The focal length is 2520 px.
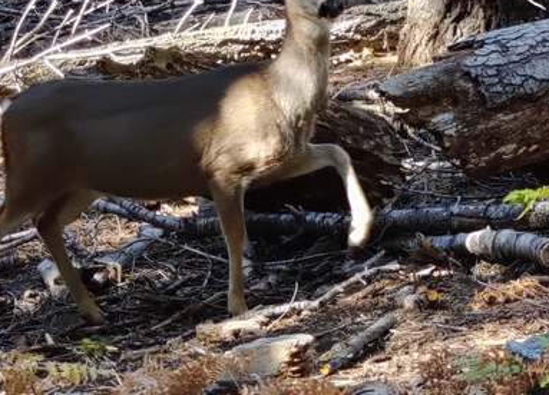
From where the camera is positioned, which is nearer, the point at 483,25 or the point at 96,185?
the point at 96,185

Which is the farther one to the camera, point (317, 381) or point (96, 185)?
point (96, 185)

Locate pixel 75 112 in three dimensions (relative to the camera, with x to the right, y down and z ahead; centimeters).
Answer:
(-101, -43, 1282)

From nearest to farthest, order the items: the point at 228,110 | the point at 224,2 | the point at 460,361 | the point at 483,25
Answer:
the point at 460,361
the point at 228,110
the point at 483,25
the point at 224,2

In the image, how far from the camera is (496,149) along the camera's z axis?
40.8ft

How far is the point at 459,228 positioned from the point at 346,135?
1203mm

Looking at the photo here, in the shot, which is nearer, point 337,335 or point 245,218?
point 337,335

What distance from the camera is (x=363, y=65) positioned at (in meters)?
19.2

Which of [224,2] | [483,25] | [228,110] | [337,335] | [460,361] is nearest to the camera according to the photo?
[460,361]

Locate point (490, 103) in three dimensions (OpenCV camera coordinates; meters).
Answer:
(1.06, -0.46, 12.34)

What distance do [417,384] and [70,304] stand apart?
459cm

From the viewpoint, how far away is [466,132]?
1236 centimetres

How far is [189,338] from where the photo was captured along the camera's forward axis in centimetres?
1153

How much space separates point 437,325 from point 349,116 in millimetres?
3305

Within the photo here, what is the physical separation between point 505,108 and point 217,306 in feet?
5.68

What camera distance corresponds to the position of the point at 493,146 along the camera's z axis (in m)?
12.4

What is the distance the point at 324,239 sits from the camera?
13.7 meters

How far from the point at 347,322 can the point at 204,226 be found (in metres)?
3.40

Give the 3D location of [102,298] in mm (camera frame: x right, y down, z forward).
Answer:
(-901, 529, 13235)

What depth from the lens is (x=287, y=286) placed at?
42.2 ft

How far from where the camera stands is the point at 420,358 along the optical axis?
31.6 feet

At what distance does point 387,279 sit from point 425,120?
2.95 ft

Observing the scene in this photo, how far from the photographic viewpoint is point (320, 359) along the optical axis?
994cm
